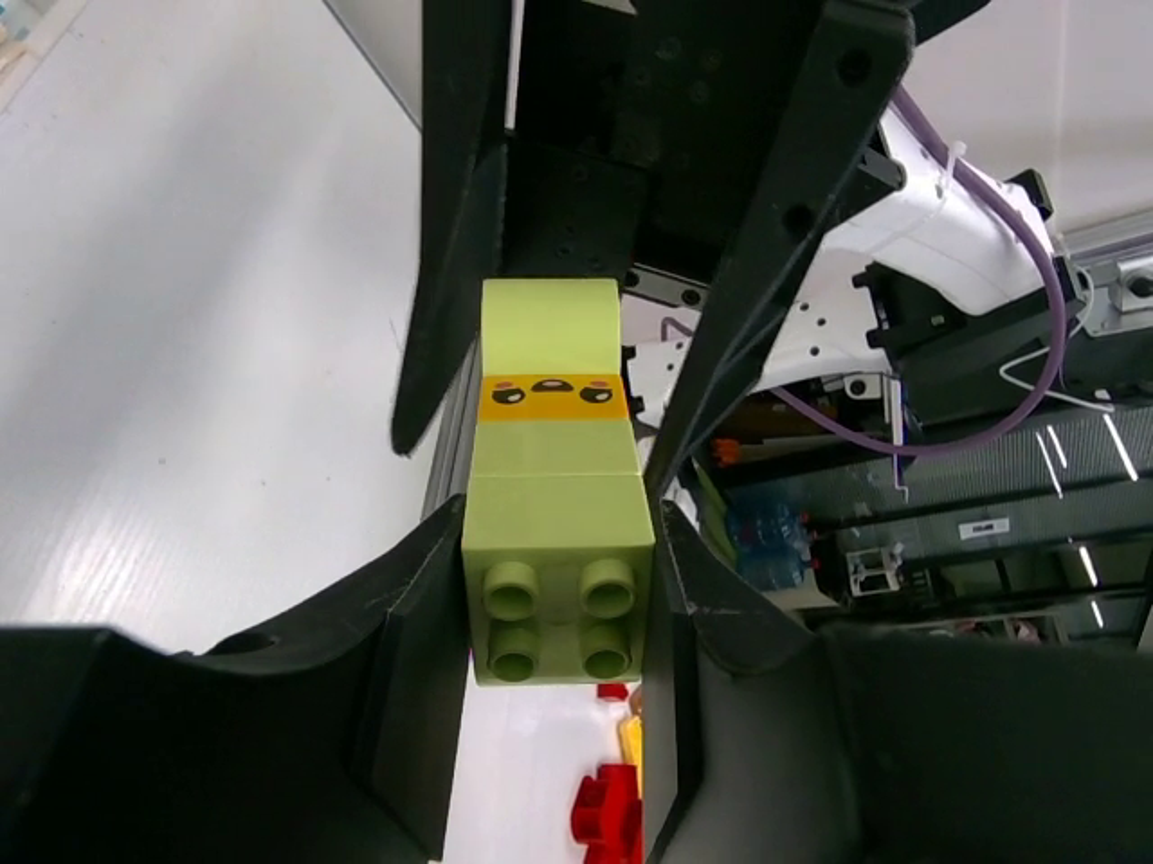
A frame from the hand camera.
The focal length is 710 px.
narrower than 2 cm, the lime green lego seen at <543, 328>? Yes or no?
no
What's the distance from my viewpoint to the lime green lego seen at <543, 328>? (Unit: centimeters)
16.2 cm
